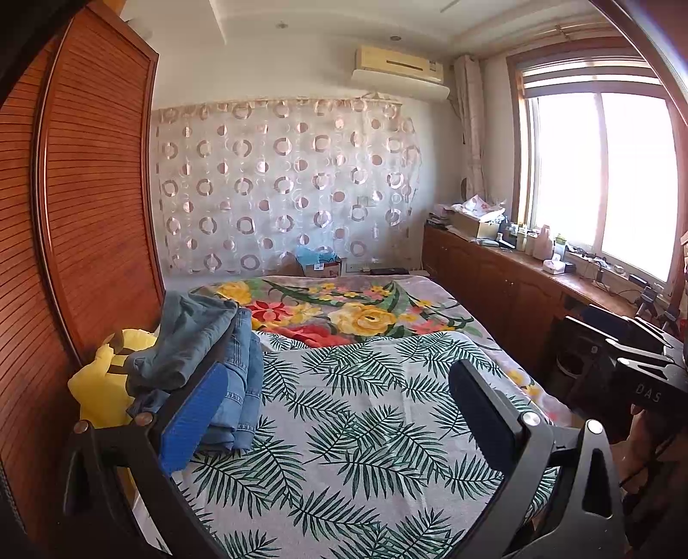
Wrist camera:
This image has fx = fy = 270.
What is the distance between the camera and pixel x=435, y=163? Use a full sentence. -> Pixel x=435, y=163 has a depth from the camera of 2089 mm.
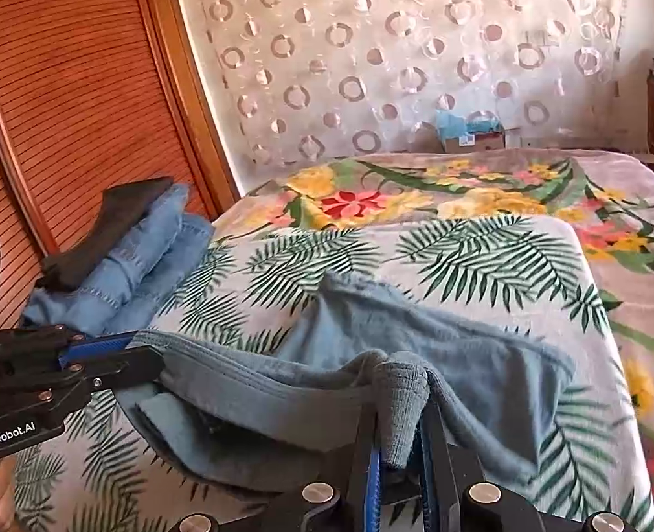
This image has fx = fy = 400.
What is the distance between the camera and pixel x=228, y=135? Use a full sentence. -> Pixel x=228, y=135 has a depth from the camera of 2337 mm.
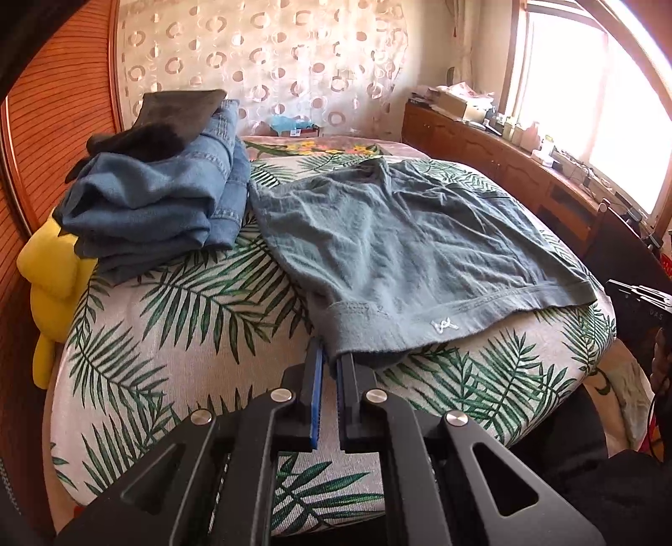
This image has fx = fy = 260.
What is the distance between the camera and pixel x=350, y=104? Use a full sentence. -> Pixel x=350, y=104 has a depth from the camera of 1702 mm.
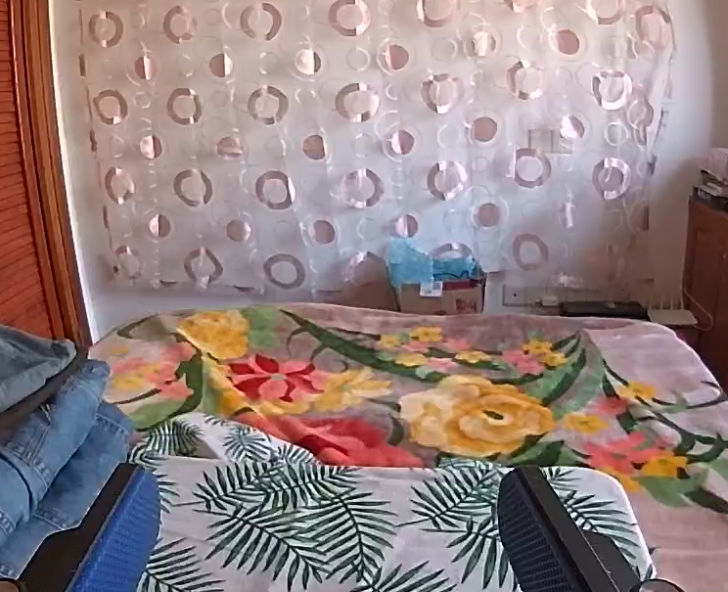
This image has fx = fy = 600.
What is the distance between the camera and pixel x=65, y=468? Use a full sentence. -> Pixel x=65, y=468 has a depth from the camera of 485 mm.
